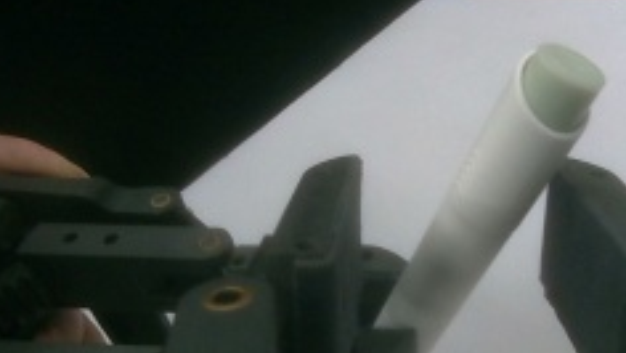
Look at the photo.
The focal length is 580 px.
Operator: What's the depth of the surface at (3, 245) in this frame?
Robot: 5.8 inches
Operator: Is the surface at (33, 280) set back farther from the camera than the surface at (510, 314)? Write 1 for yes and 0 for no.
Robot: 0
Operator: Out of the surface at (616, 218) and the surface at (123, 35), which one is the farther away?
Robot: the surface at (123, 35)
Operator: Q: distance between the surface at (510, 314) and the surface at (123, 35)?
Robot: 38.7 inches
